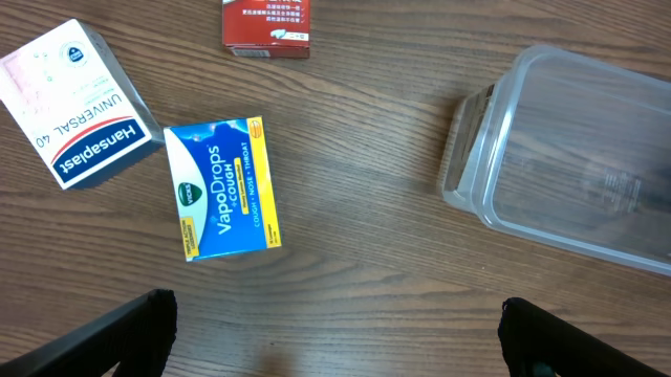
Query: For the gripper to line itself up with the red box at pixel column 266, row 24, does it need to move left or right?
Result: left
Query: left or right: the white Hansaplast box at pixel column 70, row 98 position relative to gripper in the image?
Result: left
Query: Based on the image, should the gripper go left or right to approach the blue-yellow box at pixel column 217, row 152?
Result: left
